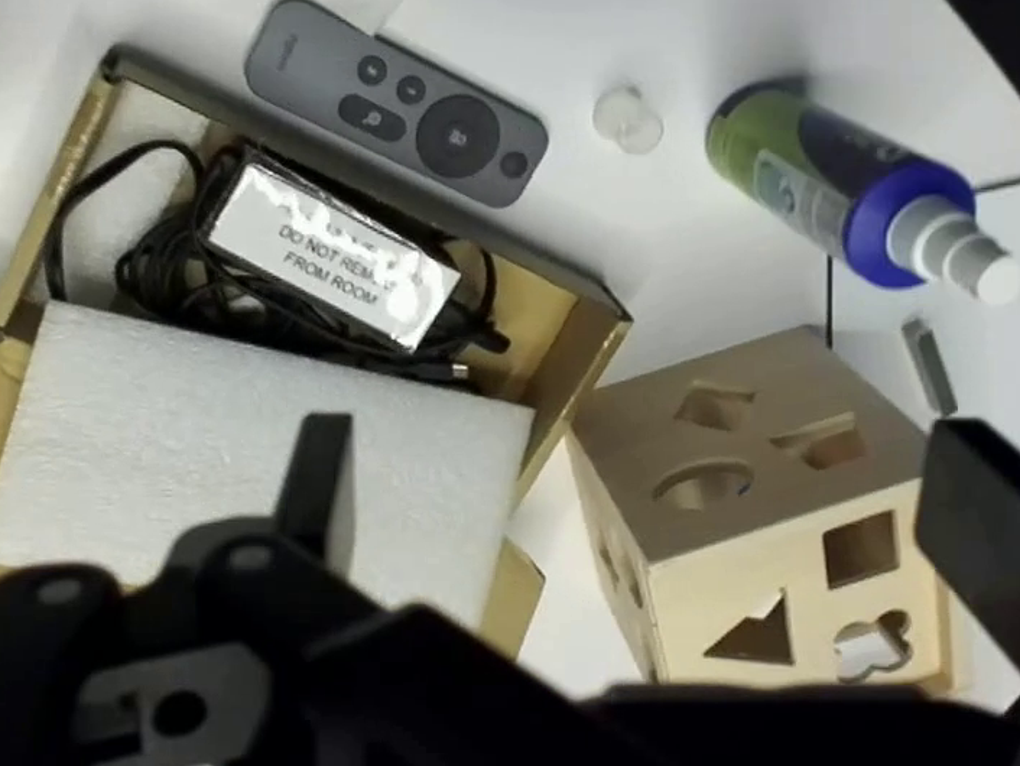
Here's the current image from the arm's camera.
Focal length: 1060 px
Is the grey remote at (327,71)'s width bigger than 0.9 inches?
Yes.

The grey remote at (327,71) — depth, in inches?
Its depth is about 18.2 inches.

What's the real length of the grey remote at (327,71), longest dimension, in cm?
That's around 13.9 centimetres.

